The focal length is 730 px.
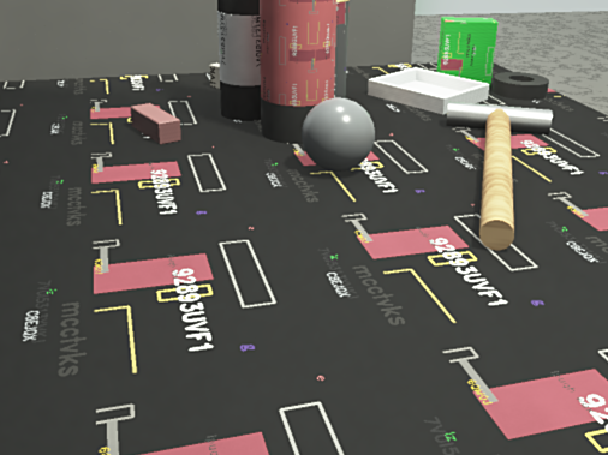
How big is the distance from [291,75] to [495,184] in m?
0.238

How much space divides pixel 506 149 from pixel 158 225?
1.054ft

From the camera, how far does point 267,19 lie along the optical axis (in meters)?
0.694

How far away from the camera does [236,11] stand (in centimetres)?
75.0

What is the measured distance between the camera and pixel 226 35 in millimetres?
767

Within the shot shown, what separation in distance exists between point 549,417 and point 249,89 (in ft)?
1.702

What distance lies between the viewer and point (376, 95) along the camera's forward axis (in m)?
0.899

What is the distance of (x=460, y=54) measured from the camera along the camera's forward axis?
3.060ft

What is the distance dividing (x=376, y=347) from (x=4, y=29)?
1025mm

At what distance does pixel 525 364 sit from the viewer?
407 millimetres

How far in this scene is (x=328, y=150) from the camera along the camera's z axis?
632 millimetres

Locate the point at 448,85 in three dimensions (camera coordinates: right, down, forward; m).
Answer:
(0.188, -0.184, 0.929)

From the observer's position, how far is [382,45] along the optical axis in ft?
4.539

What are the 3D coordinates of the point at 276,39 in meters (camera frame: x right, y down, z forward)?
(-0.026, -0.182, 0.694)

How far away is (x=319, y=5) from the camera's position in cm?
68.0

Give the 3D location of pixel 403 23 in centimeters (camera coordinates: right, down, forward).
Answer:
(19.1, -39.3, 137.5)
